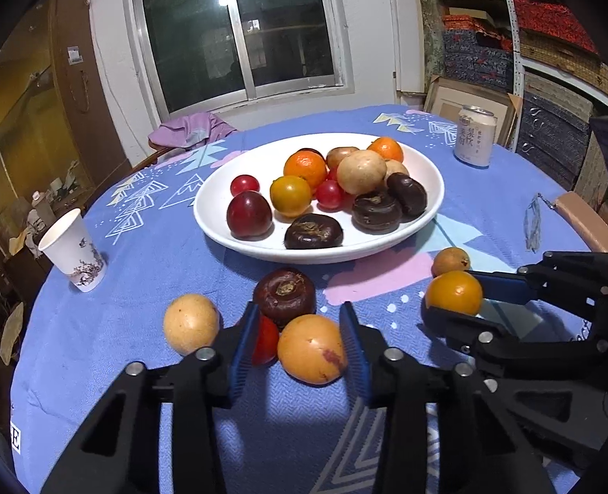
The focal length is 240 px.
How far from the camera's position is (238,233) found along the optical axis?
195 millimetres

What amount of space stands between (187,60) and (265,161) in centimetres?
129.6

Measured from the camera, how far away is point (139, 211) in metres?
0.32

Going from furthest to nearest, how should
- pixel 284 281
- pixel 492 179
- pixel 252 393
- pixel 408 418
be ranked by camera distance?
pixel 492 179
pixel 284 281
pixel 252 393
pixel 408 418

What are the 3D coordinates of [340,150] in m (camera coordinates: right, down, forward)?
(0.040, -0.106, 0.248)

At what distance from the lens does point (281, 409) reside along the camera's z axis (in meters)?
0.11

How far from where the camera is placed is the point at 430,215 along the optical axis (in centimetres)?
15.9

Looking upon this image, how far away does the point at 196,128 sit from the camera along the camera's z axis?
0.88m

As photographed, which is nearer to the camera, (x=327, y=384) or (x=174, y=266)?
(x=327, y=384)

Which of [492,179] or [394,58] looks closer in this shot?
[492,179]

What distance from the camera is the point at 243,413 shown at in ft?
0.37

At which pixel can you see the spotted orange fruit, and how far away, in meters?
(311, 348), 0.111 meters

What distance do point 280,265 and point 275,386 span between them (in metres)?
0.10

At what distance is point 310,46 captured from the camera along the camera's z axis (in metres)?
1.05

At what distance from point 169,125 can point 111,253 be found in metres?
0.91

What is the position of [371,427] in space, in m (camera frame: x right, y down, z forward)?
(0.037, 0.095, 0.098)

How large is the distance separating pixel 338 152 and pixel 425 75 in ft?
4.93

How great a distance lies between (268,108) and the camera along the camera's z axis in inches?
46.05
